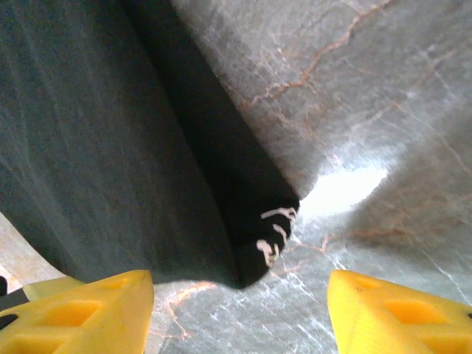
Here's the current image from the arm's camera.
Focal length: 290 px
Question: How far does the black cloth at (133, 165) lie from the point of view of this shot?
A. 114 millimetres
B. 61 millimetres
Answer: A

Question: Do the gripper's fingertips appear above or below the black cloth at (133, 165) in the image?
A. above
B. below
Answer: B

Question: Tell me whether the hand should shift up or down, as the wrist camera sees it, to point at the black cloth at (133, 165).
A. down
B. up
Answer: B

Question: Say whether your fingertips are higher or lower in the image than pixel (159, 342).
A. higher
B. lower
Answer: A

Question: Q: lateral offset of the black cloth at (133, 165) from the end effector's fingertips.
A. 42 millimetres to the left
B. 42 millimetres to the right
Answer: A

